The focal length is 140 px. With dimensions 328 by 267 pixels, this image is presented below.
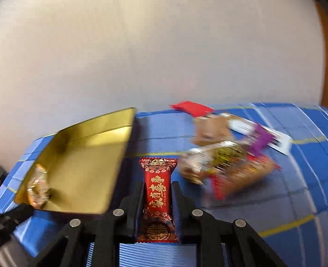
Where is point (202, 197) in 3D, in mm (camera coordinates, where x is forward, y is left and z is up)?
(169, -51, -81)

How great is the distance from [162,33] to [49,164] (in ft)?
1.564

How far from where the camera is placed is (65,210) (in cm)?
18.0

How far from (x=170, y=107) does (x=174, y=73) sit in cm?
10.9

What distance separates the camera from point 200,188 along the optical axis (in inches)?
7.11

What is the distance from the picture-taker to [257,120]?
28.0 cm

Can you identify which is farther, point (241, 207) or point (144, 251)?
point (241, 207)

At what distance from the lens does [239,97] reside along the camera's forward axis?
1.304ft

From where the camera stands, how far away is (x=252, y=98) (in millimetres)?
394

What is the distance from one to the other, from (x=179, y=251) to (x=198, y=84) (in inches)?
15.66

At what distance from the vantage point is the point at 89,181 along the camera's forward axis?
233mm

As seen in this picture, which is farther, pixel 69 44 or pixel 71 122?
pixel 71 122

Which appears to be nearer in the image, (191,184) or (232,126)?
(191,184)

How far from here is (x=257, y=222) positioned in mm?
117

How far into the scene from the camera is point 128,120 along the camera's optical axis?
35.6cm

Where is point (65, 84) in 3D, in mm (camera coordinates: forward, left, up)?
(409, 353, 188)

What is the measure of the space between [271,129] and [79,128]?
0.481 meters
